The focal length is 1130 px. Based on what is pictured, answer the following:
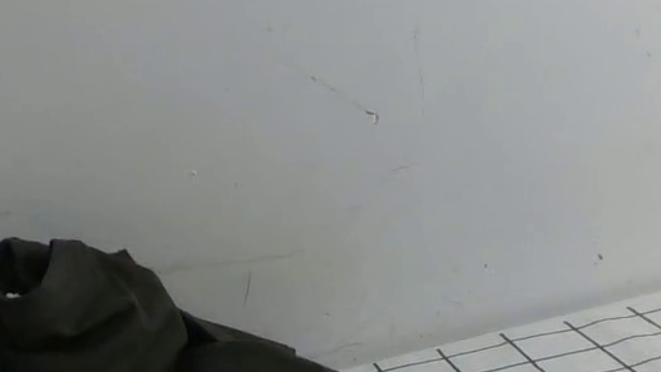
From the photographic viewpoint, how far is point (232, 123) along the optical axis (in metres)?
0.786

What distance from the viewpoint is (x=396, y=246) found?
841mm

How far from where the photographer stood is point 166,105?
77.1cm

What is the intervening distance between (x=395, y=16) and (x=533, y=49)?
0.106 m

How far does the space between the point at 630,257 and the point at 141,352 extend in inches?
15.93

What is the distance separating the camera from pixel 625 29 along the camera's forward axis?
33.42 inches

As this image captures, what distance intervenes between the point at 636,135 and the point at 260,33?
0.966 ft

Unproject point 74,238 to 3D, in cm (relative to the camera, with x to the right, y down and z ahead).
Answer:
(-17.0, 3.5, 74.1)

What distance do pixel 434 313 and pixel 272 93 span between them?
0.212 meters

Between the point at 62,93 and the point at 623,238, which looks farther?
the point at 623,238

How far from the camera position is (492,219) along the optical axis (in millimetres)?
857

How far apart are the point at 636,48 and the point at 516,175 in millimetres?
122

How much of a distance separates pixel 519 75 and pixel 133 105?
0.276m

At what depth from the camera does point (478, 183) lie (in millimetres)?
847

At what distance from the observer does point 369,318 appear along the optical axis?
85.0 cm

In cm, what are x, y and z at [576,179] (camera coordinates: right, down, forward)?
(17.9, -0.3, 86.8)

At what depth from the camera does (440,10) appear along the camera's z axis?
2.648 feet

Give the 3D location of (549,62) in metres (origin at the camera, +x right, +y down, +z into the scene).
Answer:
(0.153, -0.087, 0.839)

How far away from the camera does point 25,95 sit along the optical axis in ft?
2.441
